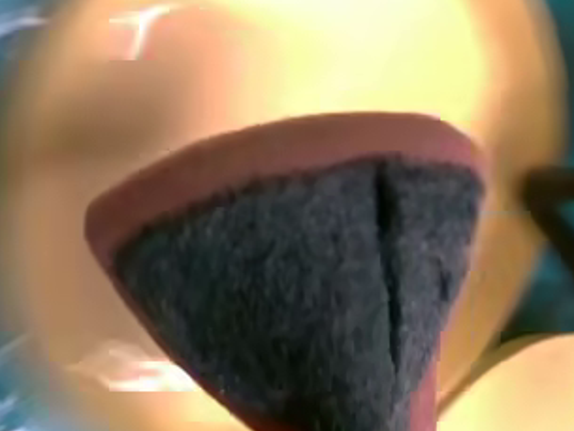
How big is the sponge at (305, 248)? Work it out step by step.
Physical size ≈ 4.9 cm
Edges: (163, 161), (441, 331)
Size in pixels = √((441 - 163)² + (331 - 161)²) = 326 px
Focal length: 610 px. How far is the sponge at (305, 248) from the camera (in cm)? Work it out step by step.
Depth = focal length · physical size / size in pixels = 610 · 4.9 / 326 = 9.2 cm
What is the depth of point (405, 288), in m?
0.09
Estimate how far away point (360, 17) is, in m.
0.19
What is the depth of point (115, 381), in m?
0.18
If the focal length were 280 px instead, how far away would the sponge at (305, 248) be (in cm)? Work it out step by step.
Depth = focal length · physical size / size in pixels = 280 · 4.9 / 326 = 4.2 cm
